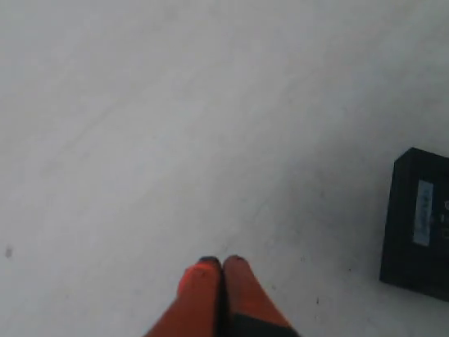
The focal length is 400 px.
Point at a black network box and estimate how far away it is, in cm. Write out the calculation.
Position in the image: (433, 245)
Edges: (430, 295), (446, 158)
Size in pixels = √((446 - 430)² + (295 - 158)²) = 138 px
Real size ≈ 8.1 cm
Distance from the camera = focal length · real size / size in pixels = 400 · 8.1 / 138 = 23.5 cm
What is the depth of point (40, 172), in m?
0.249
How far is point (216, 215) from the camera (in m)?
0.248
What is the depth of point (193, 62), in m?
0.293
